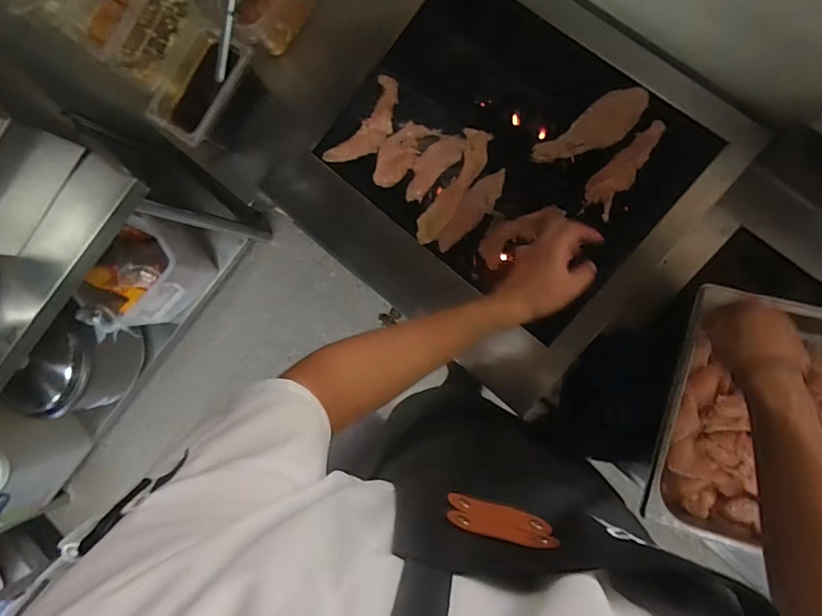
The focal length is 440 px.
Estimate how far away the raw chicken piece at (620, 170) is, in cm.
61.8
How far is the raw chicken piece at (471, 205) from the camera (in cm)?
65.5
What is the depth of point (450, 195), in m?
0.655
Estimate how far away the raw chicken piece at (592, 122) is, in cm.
62.8
